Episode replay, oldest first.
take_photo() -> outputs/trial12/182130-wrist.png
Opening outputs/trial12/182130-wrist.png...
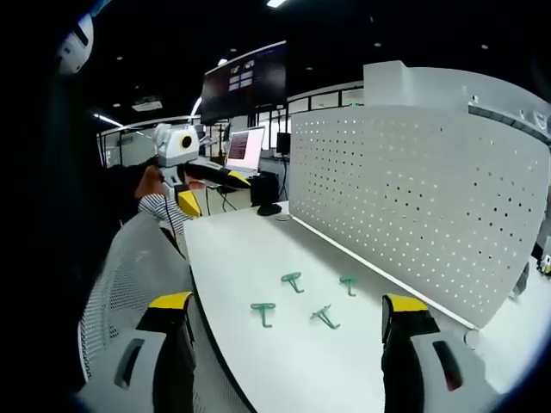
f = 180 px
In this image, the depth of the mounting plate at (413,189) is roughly 0.280 meters.
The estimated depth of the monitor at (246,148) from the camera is 0.916 meters.
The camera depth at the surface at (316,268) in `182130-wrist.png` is 0.402 meters.
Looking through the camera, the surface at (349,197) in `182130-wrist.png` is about 0.427 meters away.
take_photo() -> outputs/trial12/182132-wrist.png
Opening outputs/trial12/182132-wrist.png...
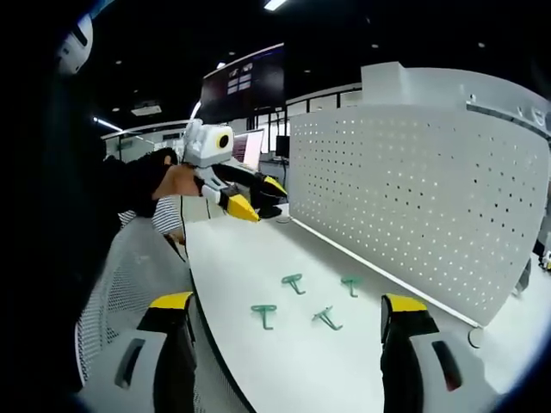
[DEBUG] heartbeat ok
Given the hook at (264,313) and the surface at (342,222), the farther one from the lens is the surface at (342,222).
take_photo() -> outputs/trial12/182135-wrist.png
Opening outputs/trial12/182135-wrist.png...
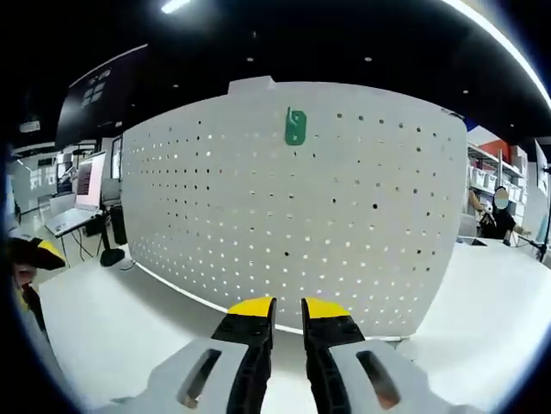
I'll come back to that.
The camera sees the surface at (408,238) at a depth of 0.192 meters.
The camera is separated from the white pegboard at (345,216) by 0.209 meters.
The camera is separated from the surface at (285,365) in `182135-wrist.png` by 0.195 meters.
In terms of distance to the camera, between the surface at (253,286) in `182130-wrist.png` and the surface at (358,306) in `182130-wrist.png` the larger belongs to the surface at (253,286) in `182130-wrist.png`.
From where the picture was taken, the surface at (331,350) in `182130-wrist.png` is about 0.210 meters away.
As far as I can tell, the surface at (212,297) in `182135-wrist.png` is 0.300 meters from the camera.
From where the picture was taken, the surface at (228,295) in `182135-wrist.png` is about 0.286 meters away.
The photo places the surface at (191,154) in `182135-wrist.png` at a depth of 0.250 meters.
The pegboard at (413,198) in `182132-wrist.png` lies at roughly 0.282 meters from the camera.
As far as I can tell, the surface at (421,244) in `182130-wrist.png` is 0.278 meters from the camera.
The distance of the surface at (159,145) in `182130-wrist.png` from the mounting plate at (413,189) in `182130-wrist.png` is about 0.470 meters.
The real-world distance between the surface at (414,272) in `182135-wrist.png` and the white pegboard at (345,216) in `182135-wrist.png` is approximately 0.134 meters.
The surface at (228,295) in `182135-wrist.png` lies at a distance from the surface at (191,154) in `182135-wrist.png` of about 0.244 meters.
